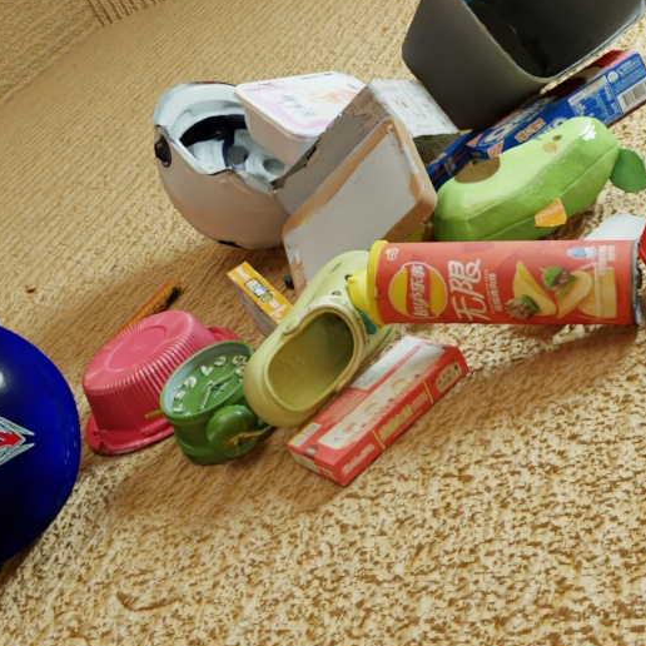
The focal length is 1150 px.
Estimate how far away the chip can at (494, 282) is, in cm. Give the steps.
Opposite edges: (349, 282), (638, 282)
Actual size across the view ≈ 23.4 cm
Size in the image = 638 − 349 = 289 px
Depth = focal length × actual size / size in the image = 1150 × 23.4 / 289 = 93.1 cm
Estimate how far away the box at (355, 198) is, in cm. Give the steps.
Opposite edges: (444, 112), (291, 277)
Actual size across the view ≈ 22.9 cm
Size in the image = √((444 − 291)² + (277 − 112)²) = 225 px
Depth = focal length × actual size / size in the image = 1150 × 22.9 / 225 = 117.0 cm
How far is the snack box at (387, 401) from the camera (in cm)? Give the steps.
Opposite edges: (311, 471), (447, 344)
Actual size across the view ≈ 15.6 cm
Size in the image = √((447 − 311)² + (471 − 344)²) = 186 px
Depth = focal length × actual size / size in the image = 1150 × 15.6 / 186 = 96.5 cm
